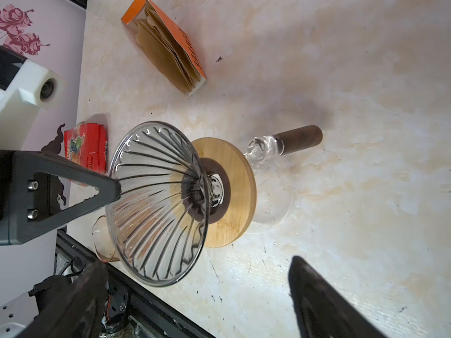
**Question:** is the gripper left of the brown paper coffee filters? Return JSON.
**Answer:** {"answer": false}

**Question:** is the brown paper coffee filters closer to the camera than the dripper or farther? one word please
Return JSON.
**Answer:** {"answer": "farther"}

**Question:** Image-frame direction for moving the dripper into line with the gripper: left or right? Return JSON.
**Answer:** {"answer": "right"}

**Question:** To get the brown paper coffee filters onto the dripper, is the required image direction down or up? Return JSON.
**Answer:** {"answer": "down"}

